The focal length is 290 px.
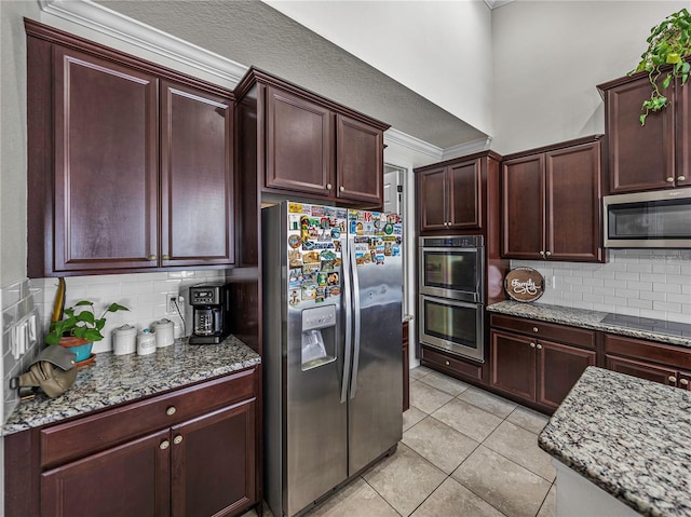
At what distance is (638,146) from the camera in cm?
219

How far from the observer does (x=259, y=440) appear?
1.66m

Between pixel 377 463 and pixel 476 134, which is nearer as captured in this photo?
pixel 377 463

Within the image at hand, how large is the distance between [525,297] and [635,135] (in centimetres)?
162

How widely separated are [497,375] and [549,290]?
1035 mm

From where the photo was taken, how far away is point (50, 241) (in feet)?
4.36

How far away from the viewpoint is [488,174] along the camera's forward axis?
2.93 meters

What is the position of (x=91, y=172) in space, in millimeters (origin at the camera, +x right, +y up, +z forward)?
(-1240, 421, 1425)

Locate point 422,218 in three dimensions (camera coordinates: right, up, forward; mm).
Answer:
(925, 479, 3500)

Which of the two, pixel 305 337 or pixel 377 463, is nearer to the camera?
pixel 305 337

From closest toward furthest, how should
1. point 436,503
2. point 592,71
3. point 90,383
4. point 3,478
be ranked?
point 3,478 < point 90,383 < point 436,503 < point 592,71

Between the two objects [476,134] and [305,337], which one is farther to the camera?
[476,134]

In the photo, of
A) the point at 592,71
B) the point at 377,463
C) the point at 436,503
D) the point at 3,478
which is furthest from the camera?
the point at 592,71

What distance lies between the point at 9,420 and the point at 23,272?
586 millimetres

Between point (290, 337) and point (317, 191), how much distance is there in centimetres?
93

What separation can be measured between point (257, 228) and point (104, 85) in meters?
1.01

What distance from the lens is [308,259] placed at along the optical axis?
5.26ft

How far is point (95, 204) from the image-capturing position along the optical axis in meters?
1.44

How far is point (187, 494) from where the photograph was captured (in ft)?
4.65

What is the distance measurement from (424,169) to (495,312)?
1770 millimetres

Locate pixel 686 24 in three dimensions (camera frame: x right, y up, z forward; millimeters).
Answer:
(2255, 1551, 1934)

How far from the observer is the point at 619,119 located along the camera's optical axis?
2.26m

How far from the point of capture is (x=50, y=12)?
1.54 metres
